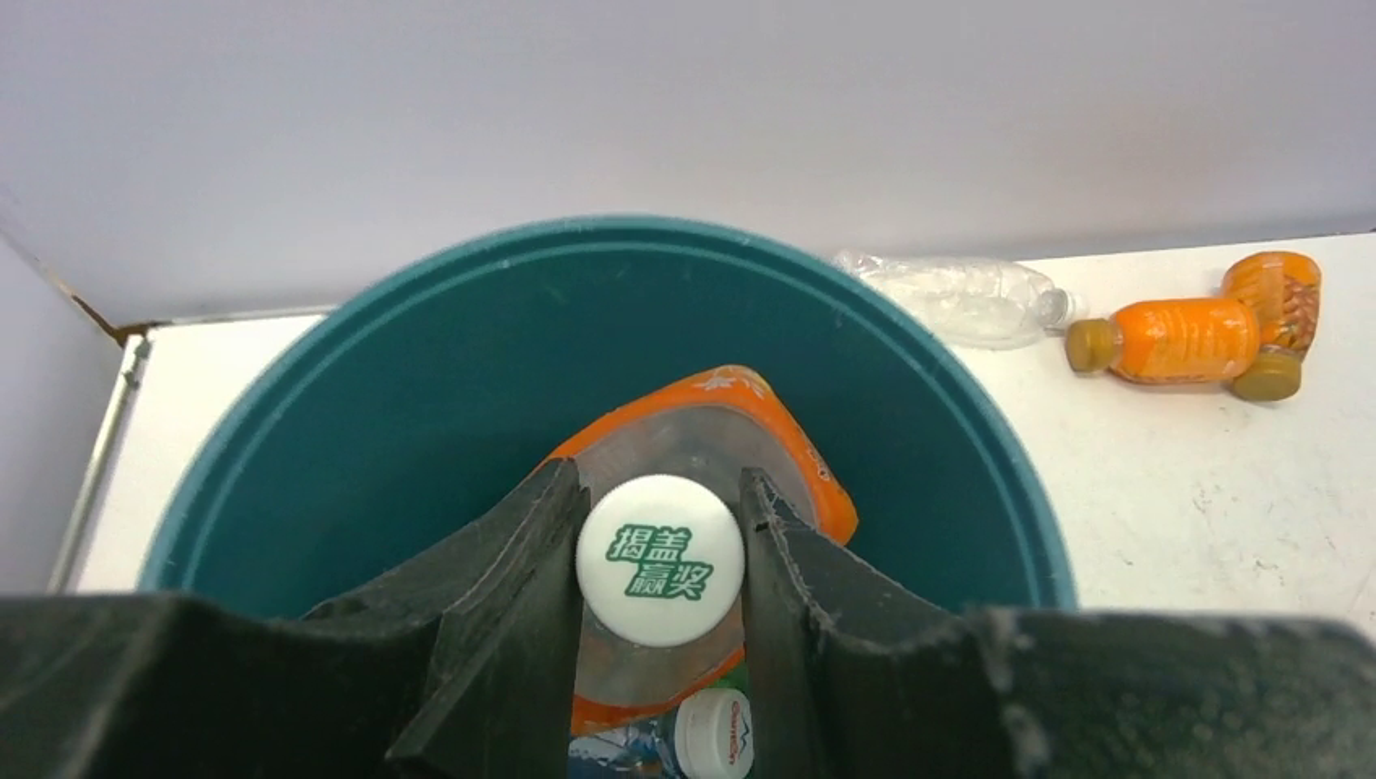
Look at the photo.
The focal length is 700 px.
Could you tell me the width of the orange-labelled bottle at pixel (1172, 341)?
[a] 110 millimetres
[b] 36 millimetres
[c] 192 millimetres
[d] 62 millimetres
-> d
What's the as-the-crow-flies distance from the teal bin at pixel (412, 406) to the orange-labelled bottle at pixel (1172, 341)?
[a] 529 millimetres
[b] 1144 millimetres
-> a
Which is nearest the camera out of the teal bin and the orange-labelled bottle at pixel (1172, 341)?
[a] the orange-labelled bottle
[b] the teal bin
-> b
